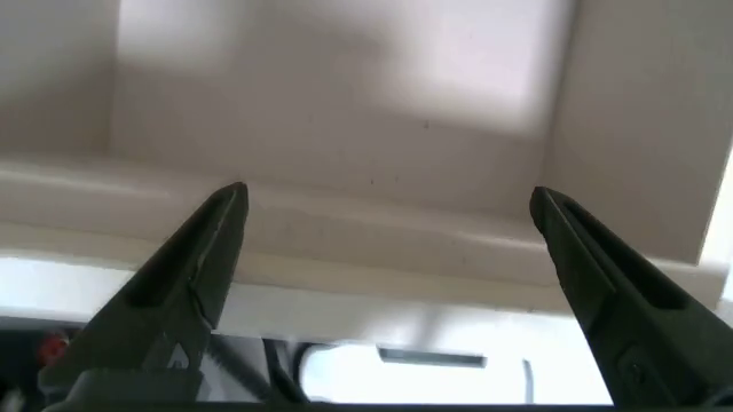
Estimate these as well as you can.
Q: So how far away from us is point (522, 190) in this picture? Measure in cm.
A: I'd estimate 29.1 cm.
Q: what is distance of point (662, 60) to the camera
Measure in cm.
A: Around 19.8 cm.
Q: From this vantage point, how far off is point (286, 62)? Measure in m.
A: Around 0.256 m.
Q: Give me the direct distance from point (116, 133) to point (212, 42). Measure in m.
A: I'd say 0.089 m.
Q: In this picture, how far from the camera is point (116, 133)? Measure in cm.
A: It's roughly 24.9 cm from the lens.
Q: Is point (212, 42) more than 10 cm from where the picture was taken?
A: yes
